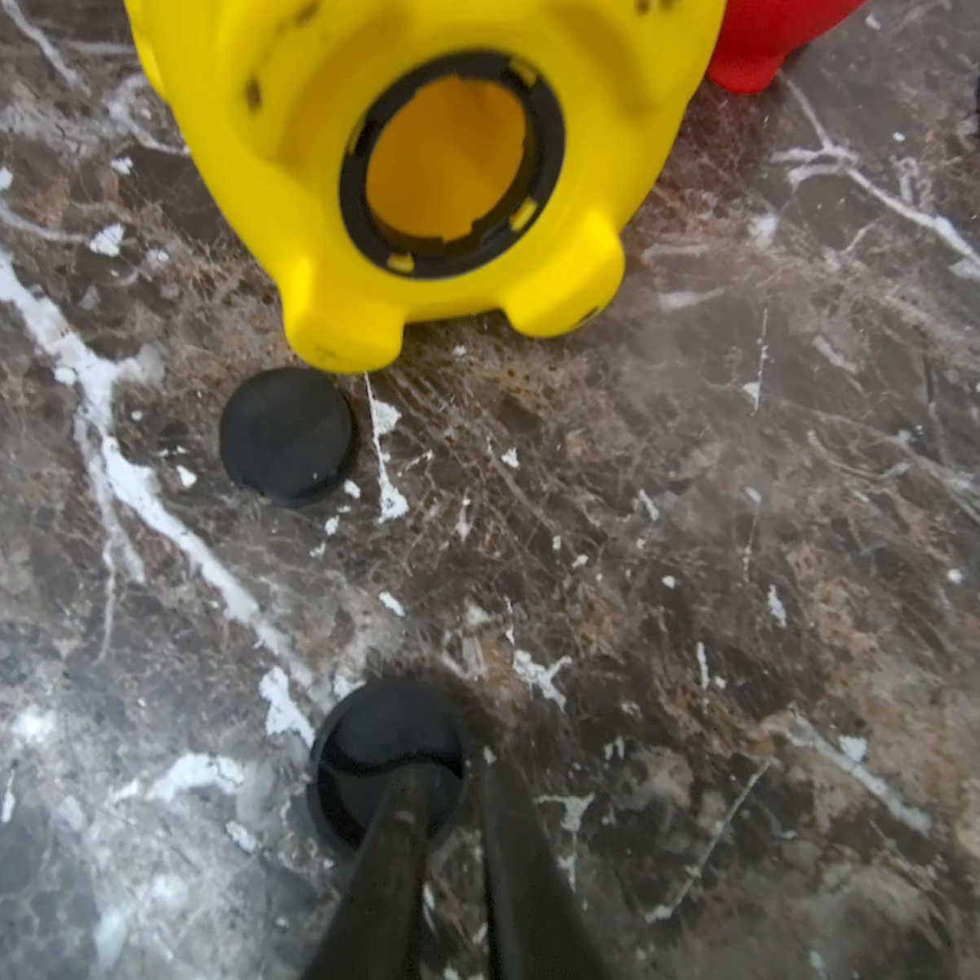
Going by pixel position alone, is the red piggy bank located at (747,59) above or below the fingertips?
Above
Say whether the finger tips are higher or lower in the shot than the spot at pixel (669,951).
Higher
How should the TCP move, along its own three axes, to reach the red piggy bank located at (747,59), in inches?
Right: 3.9 in / up: 5.0 in / forward: 6.7 in
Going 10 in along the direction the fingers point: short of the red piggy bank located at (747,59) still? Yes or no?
No
